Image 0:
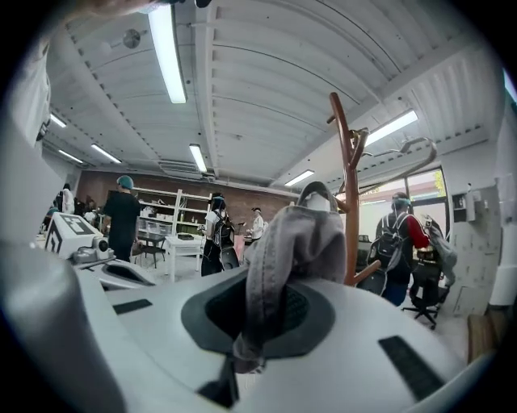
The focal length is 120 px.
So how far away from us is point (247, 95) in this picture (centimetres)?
134 cm, roughly.

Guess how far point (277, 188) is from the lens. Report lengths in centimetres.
I'd estimate 459 cm.

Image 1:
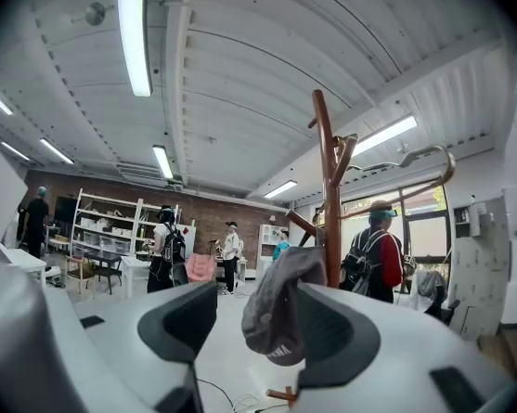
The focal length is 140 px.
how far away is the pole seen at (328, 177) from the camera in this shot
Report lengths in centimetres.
Estimated at 27 cm.

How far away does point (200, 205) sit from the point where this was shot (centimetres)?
Its depth is about 420 cm.

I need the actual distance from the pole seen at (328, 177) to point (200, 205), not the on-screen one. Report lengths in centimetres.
Roughly 438 cm in a straight line.

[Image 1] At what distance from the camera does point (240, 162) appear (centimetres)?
297 cm from the camera.

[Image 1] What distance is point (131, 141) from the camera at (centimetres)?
About 214 cm from the camera.

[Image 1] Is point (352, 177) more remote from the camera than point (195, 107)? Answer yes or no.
yes

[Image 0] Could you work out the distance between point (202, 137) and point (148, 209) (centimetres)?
Best guess: 302 cm.

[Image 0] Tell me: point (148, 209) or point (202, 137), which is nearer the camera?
Point (202, 137) is closer to the camera.

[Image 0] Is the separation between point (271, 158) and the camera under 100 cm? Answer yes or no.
no

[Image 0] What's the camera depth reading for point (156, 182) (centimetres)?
381 cm, roughly.

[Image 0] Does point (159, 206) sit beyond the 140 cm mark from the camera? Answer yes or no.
yes

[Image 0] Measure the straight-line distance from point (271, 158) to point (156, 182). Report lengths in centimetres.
It's about 437 cm.

